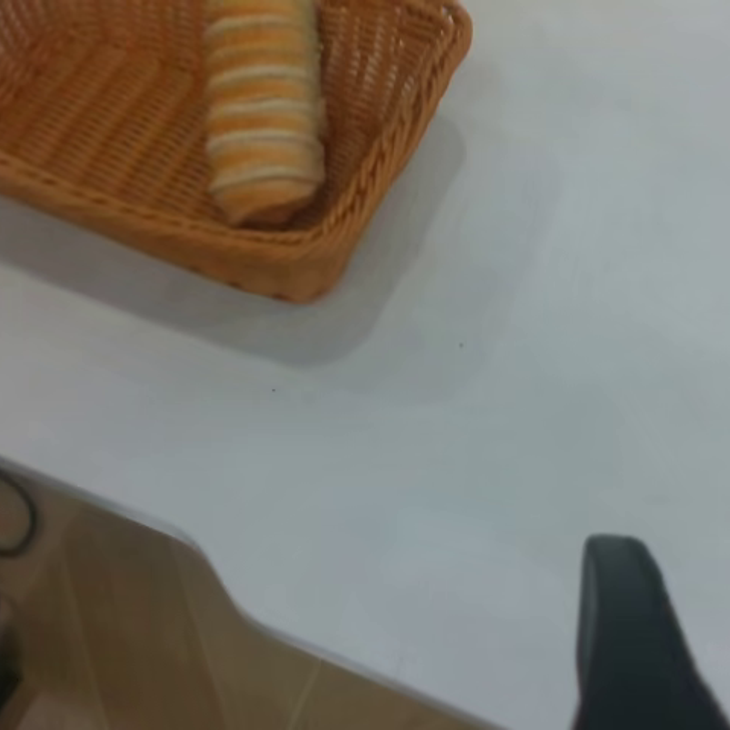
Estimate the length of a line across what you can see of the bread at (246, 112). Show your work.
Real size ≈ 6.2 cm
Endpoints: (206, 113), (323, 111)
Size in pixels = √((323 − 206)² + (113 − 111)²) = 117 px
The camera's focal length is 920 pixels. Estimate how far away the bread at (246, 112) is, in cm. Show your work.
Distance = focal length × real size / size in pixels = 920 × 6.2 / 117 = 48.8 cm
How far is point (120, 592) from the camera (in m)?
1.32
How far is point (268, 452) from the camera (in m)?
0.46
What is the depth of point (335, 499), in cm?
44.4
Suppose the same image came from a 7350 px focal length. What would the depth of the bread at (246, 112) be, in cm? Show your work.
Distance = focal length × real size / size in pixels = 7350 × 6.2 / 117 = 389.5 cm
